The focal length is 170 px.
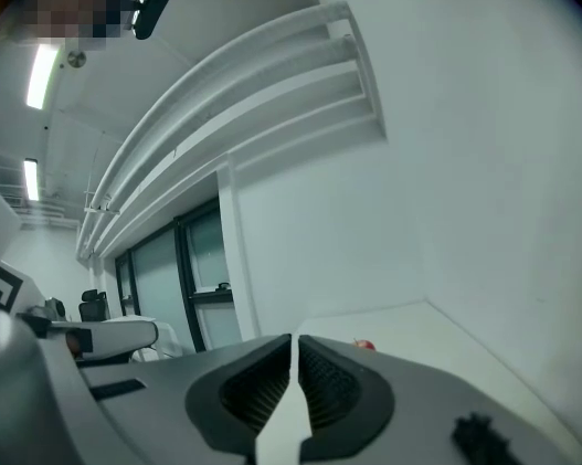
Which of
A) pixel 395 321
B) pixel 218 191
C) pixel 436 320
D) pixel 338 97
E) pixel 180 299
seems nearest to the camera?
pixel 436 320

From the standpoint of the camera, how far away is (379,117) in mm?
751

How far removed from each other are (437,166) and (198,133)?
1.44 metres

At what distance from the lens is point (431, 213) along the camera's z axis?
49.7 cm

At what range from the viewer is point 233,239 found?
98.4 centimetres

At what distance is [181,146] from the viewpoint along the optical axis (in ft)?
3.78

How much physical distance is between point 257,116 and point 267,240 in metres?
0.82

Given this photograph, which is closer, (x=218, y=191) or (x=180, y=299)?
(x=218, y=191)

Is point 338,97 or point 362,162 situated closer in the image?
point 362,162

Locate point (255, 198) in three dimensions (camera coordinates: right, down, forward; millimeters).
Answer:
(-214, -210, 1002)

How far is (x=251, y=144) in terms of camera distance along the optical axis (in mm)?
1069

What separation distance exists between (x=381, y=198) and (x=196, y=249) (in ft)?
5.55

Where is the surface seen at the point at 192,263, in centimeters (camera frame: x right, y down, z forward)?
(-103.6, 30.7, 159.0)

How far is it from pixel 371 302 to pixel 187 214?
70.36 inches

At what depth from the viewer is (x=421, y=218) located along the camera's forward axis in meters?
0.59

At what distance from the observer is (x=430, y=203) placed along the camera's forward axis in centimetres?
49.1

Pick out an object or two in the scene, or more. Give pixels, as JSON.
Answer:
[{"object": "apple", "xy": [363, 345]}]

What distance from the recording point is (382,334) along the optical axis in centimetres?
46.0
